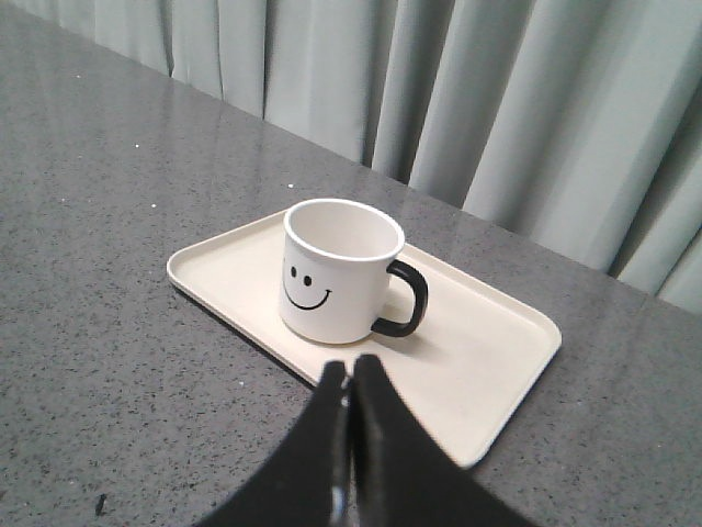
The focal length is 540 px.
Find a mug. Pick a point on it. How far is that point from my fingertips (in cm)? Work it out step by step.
Where the fingertips would meet: pixel (361, 399), depth ≈ 11.7 cm
Mug: pixel (335, 269), depth ≈ 38.0 cm
Forward = object depth - fingertip depth = 38.0 - 11.7 = 26.3 cm
Right of the fingertips ≈ -1.2 cm
Down from the fingertips ≈ -1.9 cm
Straight-line distance = sqrt(forward^2 + right^2 + down^2) = sqrt(26.3^2 + (-1.2)^2 + (-1.9)^2) = 26.4 cm
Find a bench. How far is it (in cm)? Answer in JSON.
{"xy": [100, 331], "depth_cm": 40.2}
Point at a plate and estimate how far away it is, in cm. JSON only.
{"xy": [483, 384], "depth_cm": 42.2}
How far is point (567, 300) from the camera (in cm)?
55.5
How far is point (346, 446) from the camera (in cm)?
8.2
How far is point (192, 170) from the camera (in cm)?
65.2
